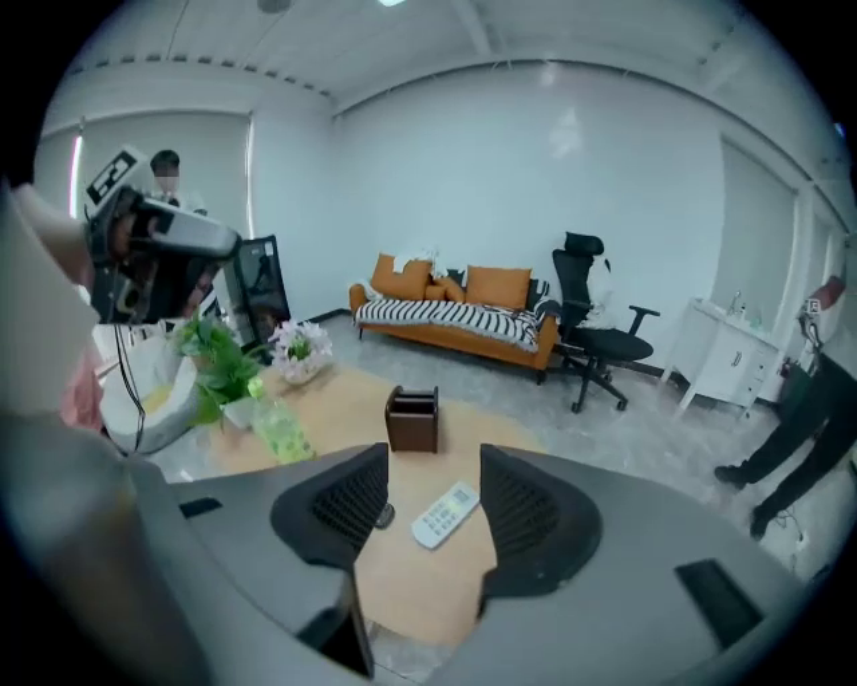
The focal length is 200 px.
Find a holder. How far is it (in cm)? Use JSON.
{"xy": [411, 418], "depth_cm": 37.3}
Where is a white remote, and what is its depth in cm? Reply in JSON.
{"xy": [445, 515], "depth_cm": 29.6}
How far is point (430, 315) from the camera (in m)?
1.494
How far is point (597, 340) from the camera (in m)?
0.940
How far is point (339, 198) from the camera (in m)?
2.056
